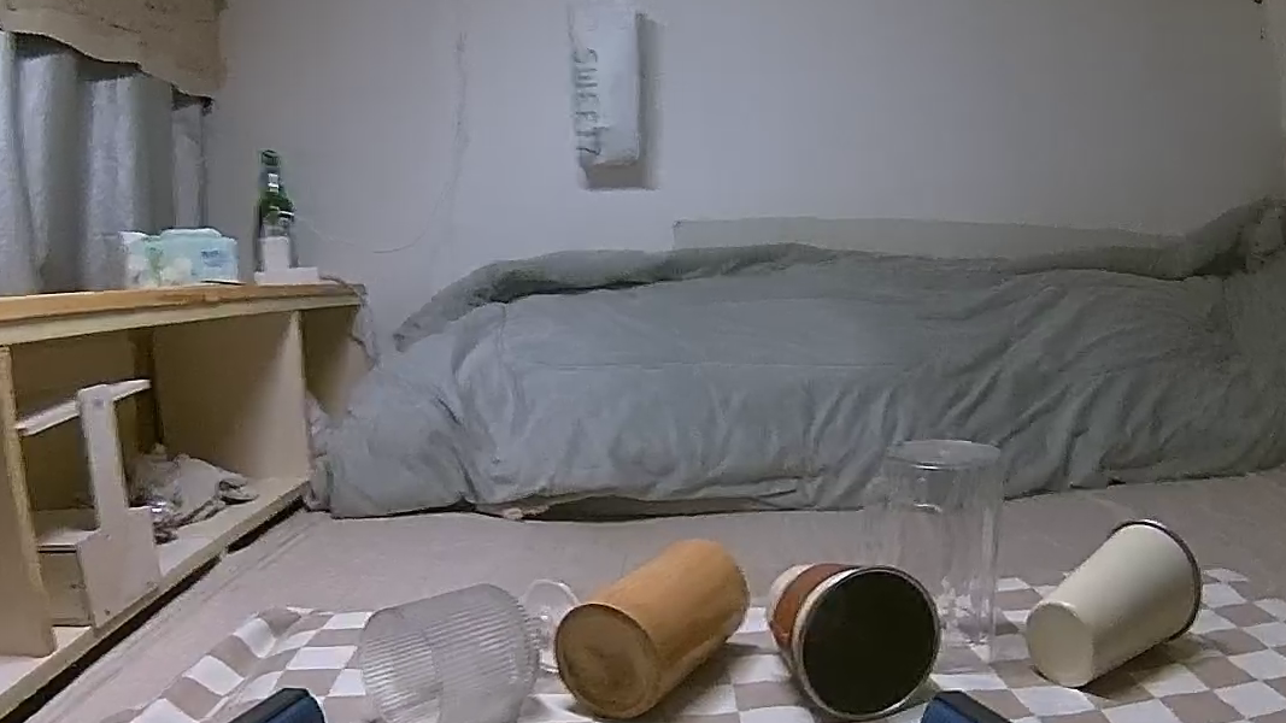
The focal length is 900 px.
Prompt: State whether the cream metal cup located at (1114, 601) lies to the right or left of the wooden cup located at (650, 628) as seen in the image.
(A) right
(B) left
Response: A

Prompt: Is the wooden cup located at (650, 628) narrow enough to fit in the gripper, which opens to 50 millimetres?
(A) Yes
(B) No
Response: B

